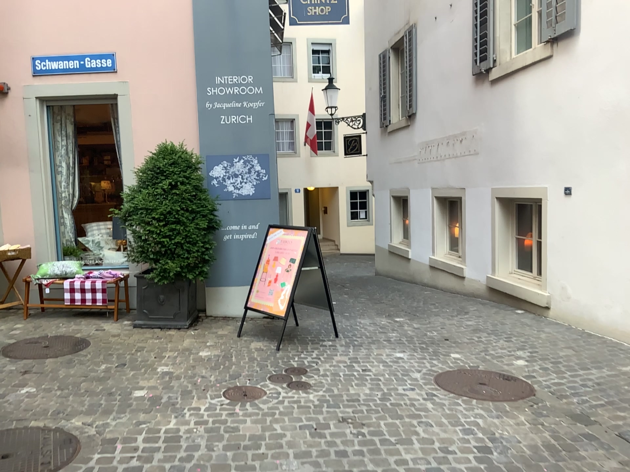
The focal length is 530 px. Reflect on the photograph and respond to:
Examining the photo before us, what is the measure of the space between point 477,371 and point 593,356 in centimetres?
104

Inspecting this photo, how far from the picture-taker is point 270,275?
4984 mm

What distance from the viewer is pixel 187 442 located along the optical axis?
2.86 metres

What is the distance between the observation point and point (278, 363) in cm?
428

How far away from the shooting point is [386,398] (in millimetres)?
3588

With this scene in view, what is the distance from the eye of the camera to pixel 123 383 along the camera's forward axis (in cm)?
374

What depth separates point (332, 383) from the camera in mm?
3859

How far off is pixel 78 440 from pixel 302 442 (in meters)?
1.22

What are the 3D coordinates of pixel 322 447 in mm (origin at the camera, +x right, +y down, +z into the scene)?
(68, 1143, 2842)

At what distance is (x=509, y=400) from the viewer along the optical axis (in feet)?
11.8

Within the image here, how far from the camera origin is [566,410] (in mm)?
3406

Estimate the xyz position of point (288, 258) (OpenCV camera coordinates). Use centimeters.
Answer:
(-20, 20, 486)

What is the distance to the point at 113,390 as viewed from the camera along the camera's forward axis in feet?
11.8

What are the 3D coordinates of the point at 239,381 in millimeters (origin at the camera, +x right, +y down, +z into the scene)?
(-522, 1066, 3865)
